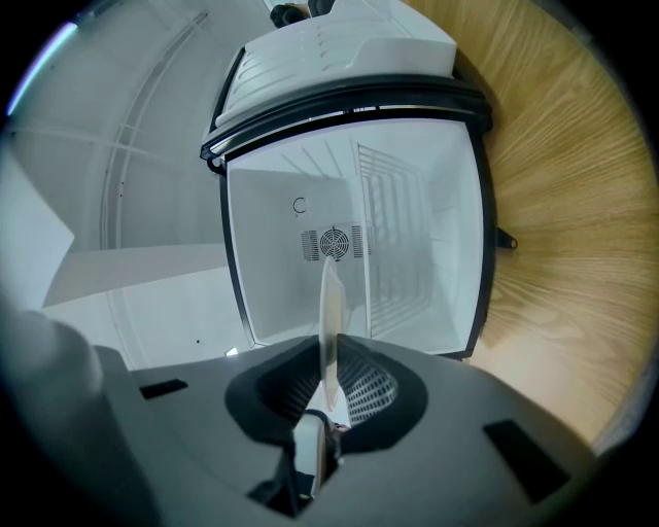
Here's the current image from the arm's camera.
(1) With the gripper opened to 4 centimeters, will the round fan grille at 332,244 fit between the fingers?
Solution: no
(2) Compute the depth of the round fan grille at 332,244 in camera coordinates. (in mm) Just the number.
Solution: 421
